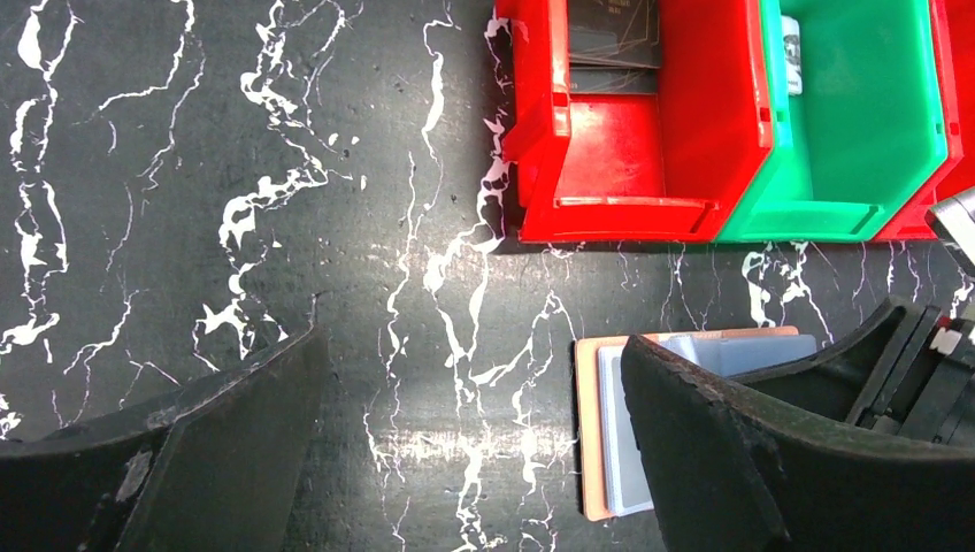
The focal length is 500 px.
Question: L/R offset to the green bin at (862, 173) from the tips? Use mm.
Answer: Just about 248 mm right.

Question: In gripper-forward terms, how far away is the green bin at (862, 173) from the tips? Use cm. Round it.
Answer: Approximately 17 cm.

